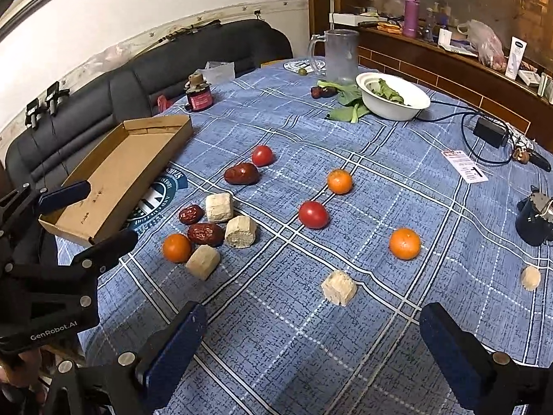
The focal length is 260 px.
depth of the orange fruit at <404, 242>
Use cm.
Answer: 25.1 cm.
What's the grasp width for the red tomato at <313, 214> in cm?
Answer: 3.2 cm.
